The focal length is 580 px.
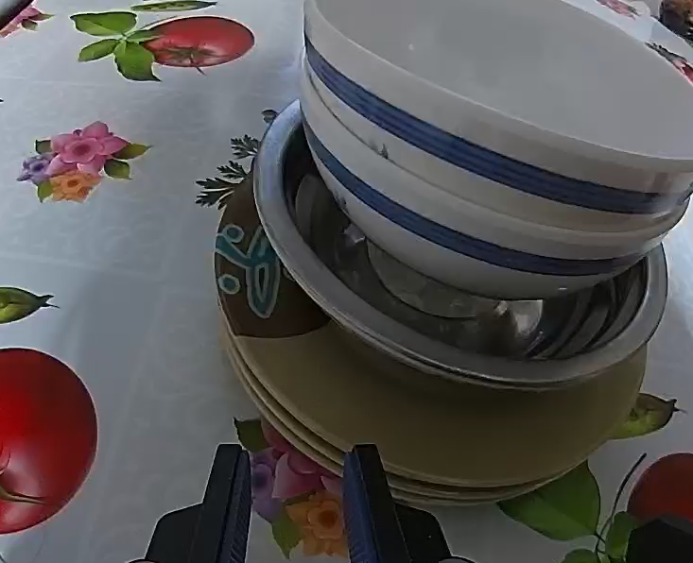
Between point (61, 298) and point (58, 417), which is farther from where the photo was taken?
point (61, 298)

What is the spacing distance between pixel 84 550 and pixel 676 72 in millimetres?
225

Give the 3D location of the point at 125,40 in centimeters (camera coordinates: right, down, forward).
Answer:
(-13.1, -15.0, 31.5)

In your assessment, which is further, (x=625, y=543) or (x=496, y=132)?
(x=625, y=543)

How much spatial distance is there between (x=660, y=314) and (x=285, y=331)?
11.0 centimetres

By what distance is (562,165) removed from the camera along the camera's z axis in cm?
9.9

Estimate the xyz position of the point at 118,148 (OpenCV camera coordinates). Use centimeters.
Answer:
(-10.5, -6.3, 25.1)

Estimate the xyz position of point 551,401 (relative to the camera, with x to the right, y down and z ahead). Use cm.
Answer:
(6.0, 3.4, 16.0)

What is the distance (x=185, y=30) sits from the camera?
12.95 inches

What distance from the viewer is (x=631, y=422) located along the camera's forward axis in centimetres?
19.8

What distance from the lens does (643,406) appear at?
7.99 inches

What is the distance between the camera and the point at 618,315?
0.155 meters

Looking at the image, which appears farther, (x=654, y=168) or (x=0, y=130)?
(x=0, y=130)

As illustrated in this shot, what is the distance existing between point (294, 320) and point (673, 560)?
11.9cm

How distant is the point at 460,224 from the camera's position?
0.116m

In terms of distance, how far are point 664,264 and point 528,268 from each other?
0.075 meters

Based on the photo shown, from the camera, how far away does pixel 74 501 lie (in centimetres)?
15.2

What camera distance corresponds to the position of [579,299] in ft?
0.566

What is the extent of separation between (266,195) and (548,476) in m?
0.109

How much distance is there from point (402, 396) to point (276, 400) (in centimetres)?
3.4

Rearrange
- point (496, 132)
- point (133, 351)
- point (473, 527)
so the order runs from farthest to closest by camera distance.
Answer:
point (133, 351) → point (473, 527) → point (496, 132)

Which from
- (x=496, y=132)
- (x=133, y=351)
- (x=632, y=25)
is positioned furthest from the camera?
(x=632, y=25)

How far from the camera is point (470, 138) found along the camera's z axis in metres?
0.101
